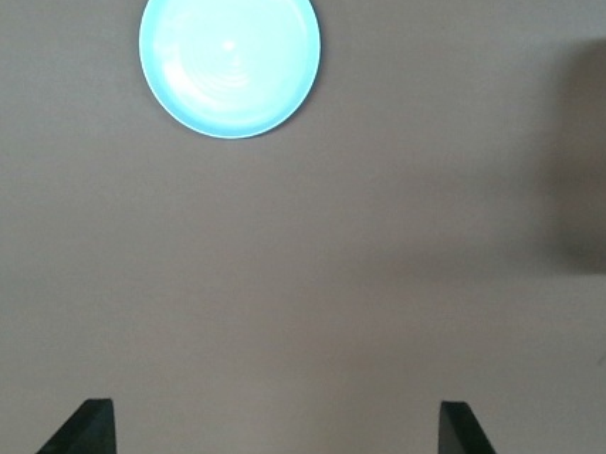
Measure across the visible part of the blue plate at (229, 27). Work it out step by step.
Actual size ≈ 18.6 cm
Opposite edges: (139, 44), (320, 44)
Size in pixels = 320 - 139 = 181 px
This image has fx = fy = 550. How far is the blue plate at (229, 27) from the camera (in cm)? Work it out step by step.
Distance = focal length · actual size / size in pixels = 550 · 18.6 / 181 = 56.5 cm
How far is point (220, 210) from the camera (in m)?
0.610
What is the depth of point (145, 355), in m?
0.644
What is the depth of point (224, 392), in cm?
65.2
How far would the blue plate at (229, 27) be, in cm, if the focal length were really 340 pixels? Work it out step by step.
Distance = focal length · actual size / size in pixels = 340 · 18.6 / 181 = 34.9 cm
